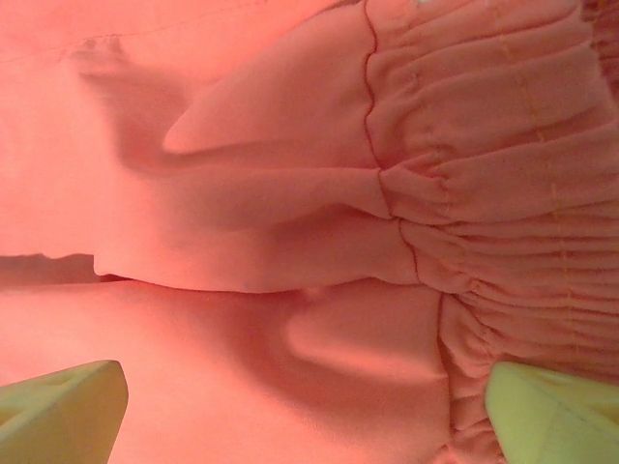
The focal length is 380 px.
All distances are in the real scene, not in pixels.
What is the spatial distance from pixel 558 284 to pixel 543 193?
0.021m

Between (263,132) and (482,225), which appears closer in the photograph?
(482,225)

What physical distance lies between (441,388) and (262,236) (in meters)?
0.067

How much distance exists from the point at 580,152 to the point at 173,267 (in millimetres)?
121

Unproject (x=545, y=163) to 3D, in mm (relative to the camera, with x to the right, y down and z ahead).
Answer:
(52, -16, 83)

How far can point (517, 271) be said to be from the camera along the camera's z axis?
3.55 inches

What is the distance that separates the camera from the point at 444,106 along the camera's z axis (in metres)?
0.093

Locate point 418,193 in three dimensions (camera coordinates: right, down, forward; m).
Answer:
(0.027, -0.011, 0.095)

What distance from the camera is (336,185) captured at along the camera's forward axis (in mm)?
107

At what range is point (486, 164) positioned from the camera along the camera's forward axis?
8.7 centimetres

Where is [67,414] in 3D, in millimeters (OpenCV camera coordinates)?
(-46, 34, 72)

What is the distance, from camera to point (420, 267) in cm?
10.1

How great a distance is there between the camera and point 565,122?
8.3cm

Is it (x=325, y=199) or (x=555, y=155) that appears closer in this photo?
(x=555, y=155)

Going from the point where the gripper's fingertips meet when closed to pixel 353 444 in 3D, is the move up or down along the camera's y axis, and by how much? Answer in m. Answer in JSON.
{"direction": "down", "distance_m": 0.022}

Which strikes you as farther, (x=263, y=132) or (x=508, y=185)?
(x=263, y=132)

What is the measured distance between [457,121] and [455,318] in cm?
5.1

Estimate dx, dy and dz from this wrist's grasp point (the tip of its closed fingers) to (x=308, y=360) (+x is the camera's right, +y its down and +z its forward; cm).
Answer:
(-0.1, 0.2, 2.2)

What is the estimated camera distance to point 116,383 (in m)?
0.090

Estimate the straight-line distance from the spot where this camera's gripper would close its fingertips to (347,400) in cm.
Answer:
2.2

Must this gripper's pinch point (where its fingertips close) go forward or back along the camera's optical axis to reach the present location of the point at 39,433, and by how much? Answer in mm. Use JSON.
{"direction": "back", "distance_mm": 28}

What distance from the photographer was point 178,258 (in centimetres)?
13.1

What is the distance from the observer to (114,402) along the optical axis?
89 millimetres

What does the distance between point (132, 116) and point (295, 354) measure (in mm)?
116

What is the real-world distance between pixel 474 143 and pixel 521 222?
22 millimetres
